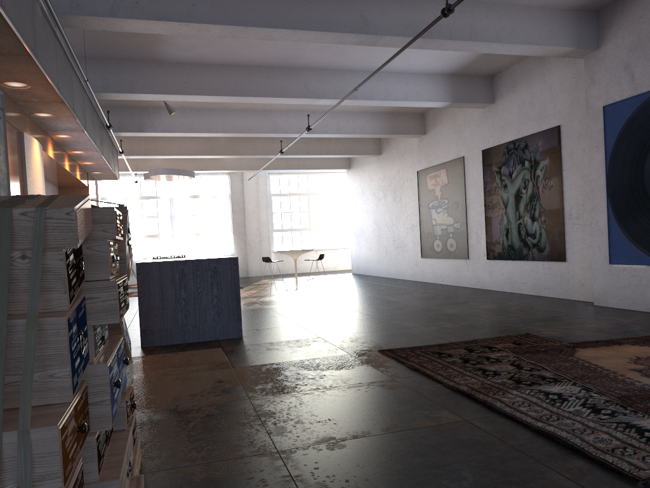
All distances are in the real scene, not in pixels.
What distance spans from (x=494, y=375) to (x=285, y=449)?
6.23ft

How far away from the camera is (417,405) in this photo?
3.60 meters

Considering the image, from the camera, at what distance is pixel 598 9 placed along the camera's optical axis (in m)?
7.46

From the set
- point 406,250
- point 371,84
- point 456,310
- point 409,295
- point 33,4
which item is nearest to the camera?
point 33,4

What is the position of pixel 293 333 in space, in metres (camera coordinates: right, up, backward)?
(-0.67, -0.93, -6.81)

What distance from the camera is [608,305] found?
764 cm

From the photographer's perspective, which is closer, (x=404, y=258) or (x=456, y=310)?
(x=456, y=310)

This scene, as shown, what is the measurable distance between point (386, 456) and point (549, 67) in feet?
25.7

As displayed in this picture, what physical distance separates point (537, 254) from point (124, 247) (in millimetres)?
8101

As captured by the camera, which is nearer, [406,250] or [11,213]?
[11,213]

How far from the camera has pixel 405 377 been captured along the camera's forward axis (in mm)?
4344

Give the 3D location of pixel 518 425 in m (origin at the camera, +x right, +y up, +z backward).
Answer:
(0.94, -0.94, -3.13)

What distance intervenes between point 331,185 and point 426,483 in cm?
1950

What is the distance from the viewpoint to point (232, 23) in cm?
608

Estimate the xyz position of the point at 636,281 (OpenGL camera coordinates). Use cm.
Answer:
(366, -32, -716)

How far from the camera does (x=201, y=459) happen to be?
287 centimetres

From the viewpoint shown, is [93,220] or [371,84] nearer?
[93,220]

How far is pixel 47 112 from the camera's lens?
636cm

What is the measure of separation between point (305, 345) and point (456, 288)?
614cm

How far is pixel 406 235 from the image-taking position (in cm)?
1452

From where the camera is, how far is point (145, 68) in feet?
28.0

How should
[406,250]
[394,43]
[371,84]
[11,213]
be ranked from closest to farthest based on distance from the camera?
[11,213]
[394,43]
[371,84]
[406,250]

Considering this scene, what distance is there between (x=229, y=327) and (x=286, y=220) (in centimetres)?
1459
